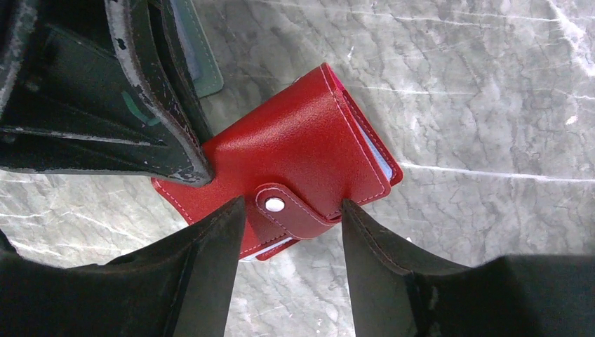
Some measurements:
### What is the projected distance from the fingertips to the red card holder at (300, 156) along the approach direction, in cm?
1.2

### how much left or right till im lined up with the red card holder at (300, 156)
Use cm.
right 0.5

